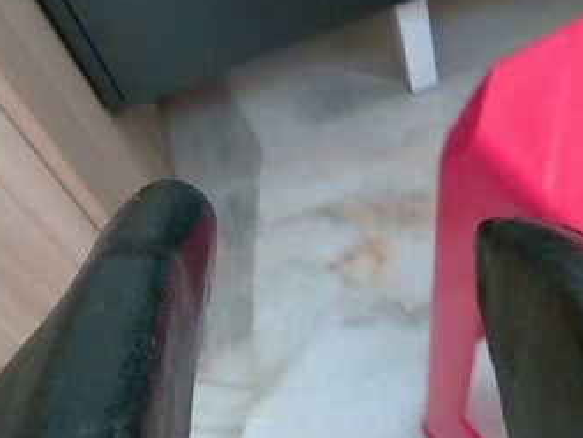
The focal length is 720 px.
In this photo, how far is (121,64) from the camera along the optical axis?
2.396ft

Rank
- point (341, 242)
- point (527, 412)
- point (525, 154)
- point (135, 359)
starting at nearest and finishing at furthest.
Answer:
1. point (135, 359)
2. point (527, 412)
3. point (525, 154)
4. point (341, 242)

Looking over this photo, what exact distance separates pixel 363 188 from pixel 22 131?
0.47m

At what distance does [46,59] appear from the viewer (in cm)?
62.6

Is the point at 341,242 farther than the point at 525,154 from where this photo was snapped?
Yes

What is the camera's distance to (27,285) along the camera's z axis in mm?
687

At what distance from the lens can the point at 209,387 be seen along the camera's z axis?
794mm

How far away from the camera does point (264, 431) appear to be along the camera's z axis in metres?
0.75

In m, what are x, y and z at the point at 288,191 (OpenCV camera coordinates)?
(-0.005, -0.036, 0.940)

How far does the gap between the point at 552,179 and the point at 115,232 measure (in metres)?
0.26

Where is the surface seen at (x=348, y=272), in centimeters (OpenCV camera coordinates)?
(6.6, 6.2, 83.9)

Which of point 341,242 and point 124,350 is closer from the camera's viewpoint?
point 124,350

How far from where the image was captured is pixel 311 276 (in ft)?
2.79

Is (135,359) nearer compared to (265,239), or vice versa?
(135,359)

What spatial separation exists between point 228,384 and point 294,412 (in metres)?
0.08

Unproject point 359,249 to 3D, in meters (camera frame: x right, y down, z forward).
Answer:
(0.080, 0.036, 0.855)

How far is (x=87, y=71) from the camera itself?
0.72 metres

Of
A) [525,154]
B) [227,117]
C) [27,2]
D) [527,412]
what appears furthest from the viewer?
[227,117]

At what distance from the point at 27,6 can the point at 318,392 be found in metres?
0.47

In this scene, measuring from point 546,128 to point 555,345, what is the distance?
0.890 ft

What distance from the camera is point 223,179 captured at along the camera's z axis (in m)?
0.98

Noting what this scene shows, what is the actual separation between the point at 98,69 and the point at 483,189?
50.2cm

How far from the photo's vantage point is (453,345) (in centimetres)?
50.0
